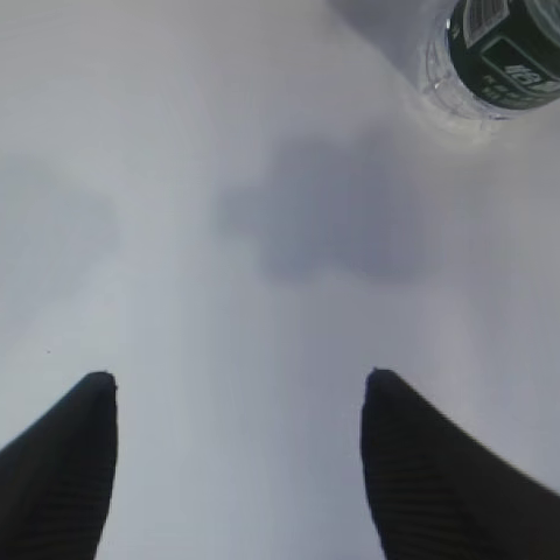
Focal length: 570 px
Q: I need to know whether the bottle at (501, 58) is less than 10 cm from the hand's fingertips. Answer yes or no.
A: No.
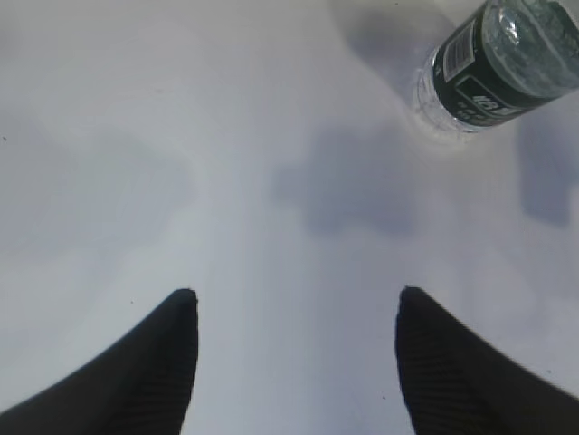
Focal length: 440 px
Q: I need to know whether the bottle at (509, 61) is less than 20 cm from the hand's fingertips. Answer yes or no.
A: Yes.
